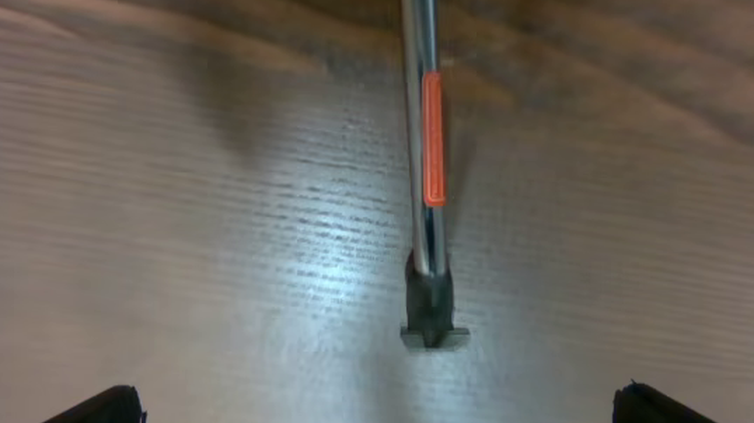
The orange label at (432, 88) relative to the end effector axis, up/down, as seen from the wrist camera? up: 0.055 meters
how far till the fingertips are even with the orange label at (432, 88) approximately 0.066 meters
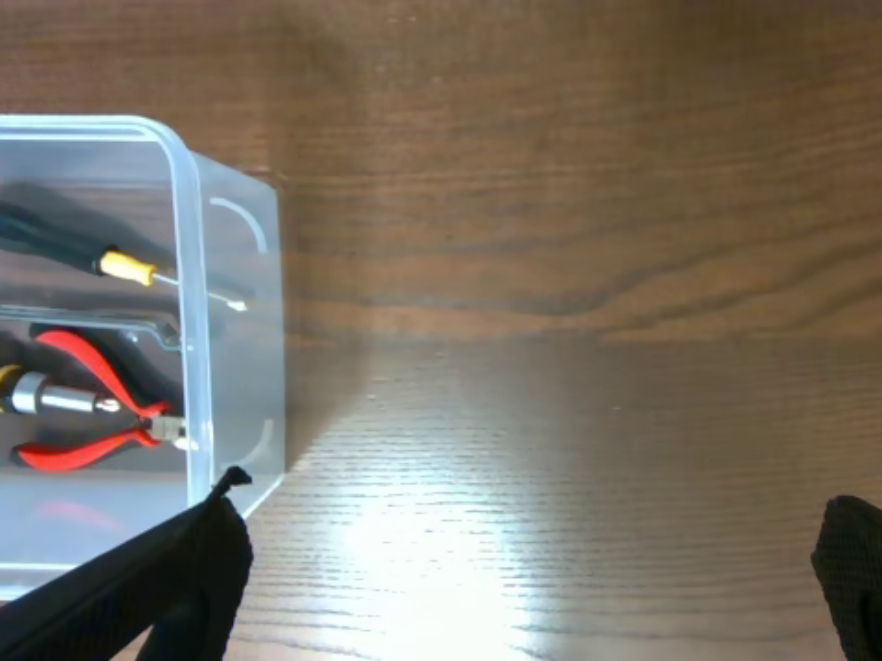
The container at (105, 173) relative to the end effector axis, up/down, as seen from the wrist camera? up: 0.016 meters
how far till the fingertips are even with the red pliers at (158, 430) approximately 0.192 meters
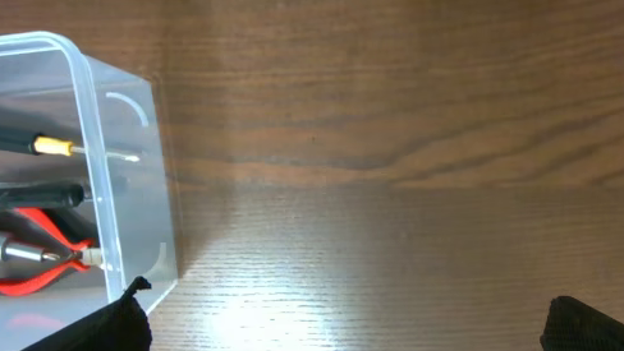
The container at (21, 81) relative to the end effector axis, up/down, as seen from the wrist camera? up: 0.009 meters
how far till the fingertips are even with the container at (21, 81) approximately 0.243 meters
